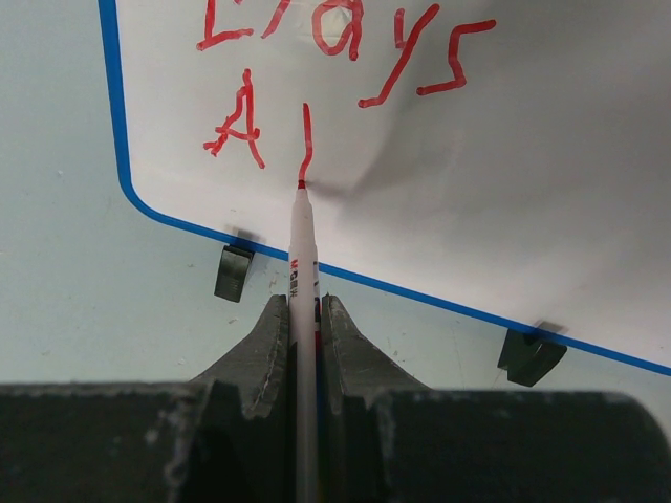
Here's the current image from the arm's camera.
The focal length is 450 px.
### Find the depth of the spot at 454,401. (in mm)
Roughly 35 mm.

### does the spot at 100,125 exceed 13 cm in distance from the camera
yes

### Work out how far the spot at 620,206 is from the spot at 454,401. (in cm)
It's about 16.3 cm.

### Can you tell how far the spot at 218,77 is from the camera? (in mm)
It's 151 mm away.

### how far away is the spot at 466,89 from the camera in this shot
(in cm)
It's roughly 14.3 cm from the lens.

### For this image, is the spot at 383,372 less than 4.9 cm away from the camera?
no

